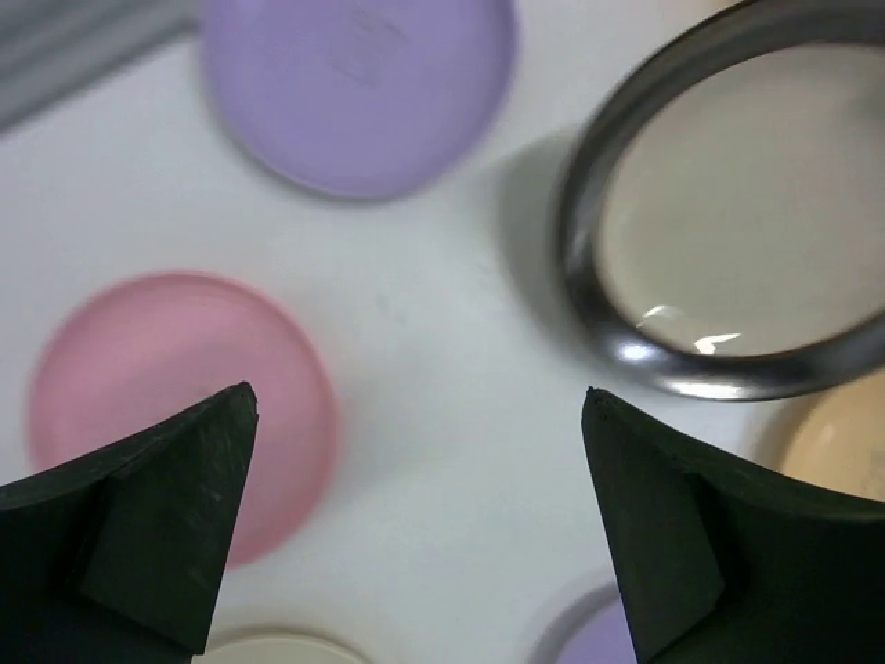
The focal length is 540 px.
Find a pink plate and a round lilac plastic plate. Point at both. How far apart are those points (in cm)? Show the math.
Pink plate: at (155, 345), depth ≈ 36.2 cm
Round lilac plastic plate: at (357, 97), depth ≈ 35.6 cm
Difference in the image plane ≈ 21.3 cm
Depth difference = 36.2 - 35.6 = 0.6 cm
Total distance = √(difference in the image plane² + depth difference²) = √(21.3² + 0.6²) = 21.3 cm
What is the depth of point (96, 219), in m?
0.360
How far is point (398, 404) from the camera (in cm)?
37.6
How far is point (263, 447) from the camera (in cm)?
36.9
